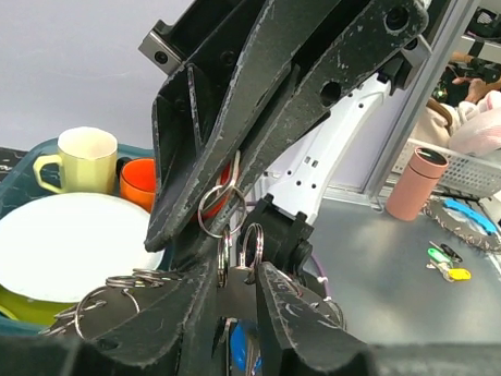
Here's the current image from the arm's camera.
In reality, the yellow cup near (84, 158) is eleven centimetres wide.
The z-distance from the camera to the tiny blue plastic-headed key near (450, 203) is ninety-three centimetres.
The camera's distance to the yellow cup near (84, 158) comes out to fifty-eight centimetres.
